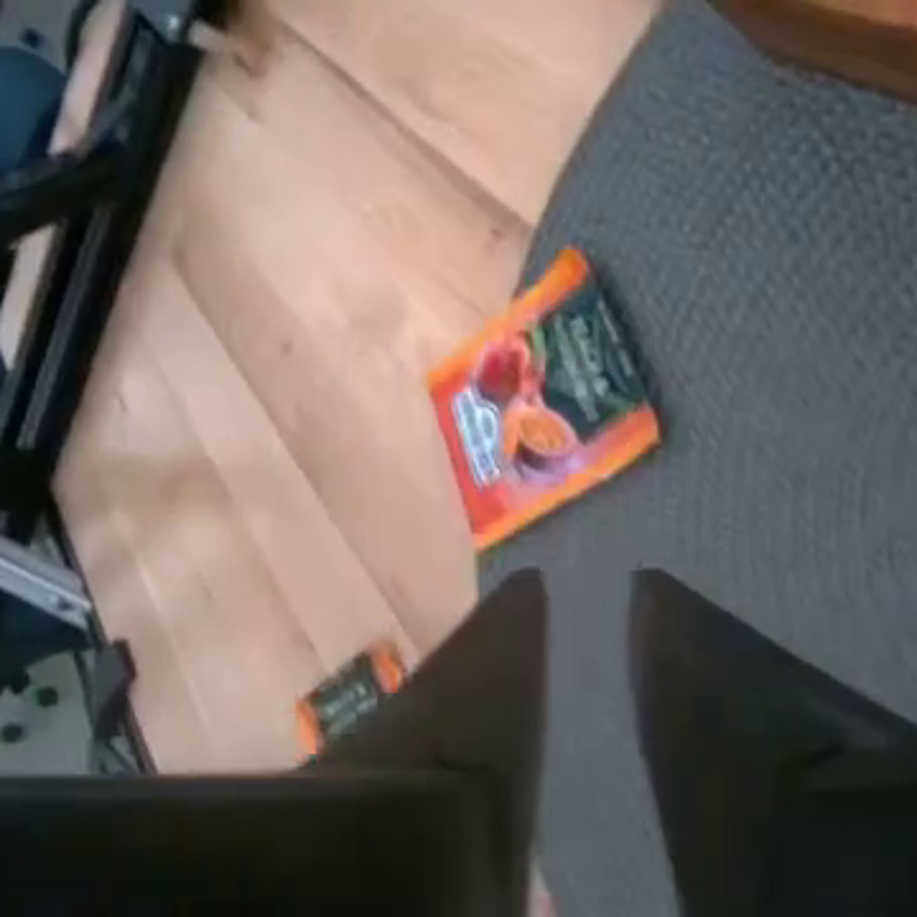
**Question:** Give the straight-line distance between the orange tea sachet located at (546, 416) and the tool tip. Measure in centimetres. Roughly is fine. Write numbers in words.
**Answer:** Fourteen centimetres

